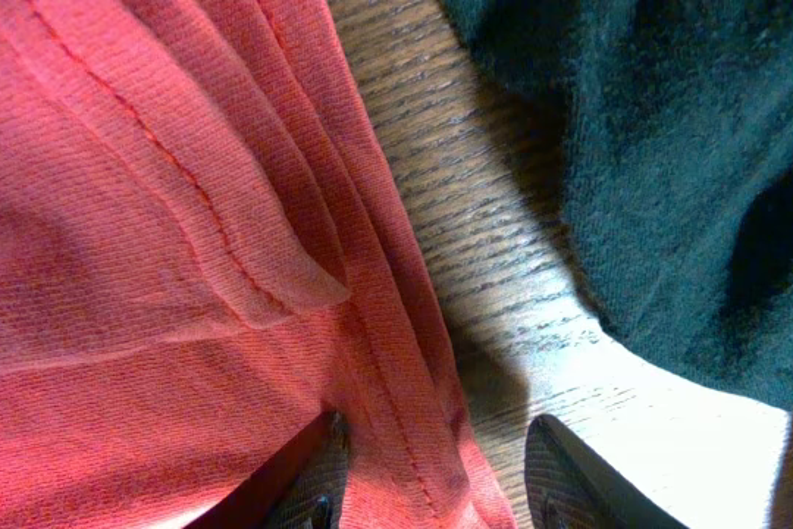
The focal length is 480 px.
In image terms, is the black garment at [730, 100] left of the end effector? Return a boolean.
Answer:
False
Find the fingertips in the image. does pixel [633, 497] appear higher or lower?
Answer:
Lower
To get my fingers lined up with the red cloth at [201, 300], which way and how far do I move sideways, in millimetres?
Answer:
left: 38
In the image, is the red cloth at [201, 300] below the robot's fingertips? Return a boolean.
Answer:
False
